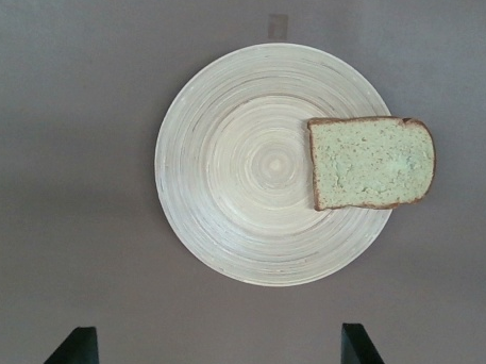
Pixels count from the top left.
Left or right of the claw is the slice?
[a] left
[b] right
b
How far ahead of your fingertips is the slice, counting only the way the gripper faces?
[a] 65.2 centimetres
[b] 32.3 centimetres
b
